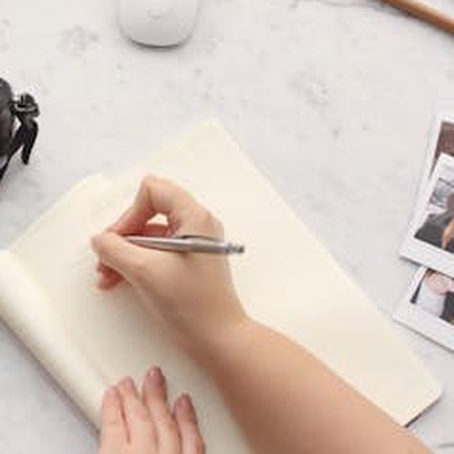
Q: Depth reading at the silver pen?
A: The distance from the camera to the silver pen is 101.1cm.
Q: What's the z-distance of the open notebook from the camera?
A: The distance between the lens and the open notebook is 107.7cm.
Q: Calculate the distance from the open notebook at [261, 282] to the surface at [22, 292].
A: In the real scene, the open notebook at [261, 282] and the surface at [22, 292] are separated by 15.9cm, point to point.
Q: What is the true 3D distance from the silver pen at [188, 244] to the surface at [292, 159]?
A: Measured point to point, the silver pen at [188, 244] and the surface at [292, 159] are 14.0cm apart.
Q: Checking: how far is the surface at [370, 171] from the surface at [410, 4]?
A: From the surface at [370, 171] to the surface at [410, 4] it is 12.5cm.
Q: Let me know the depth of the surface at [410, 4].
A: Measured from the camera, the surface at [410, 4] is 114.1cm away.
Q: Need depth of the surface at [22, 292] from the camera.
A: Judging by eye, the surface at [22, 292] is 106.5cm from the camera.
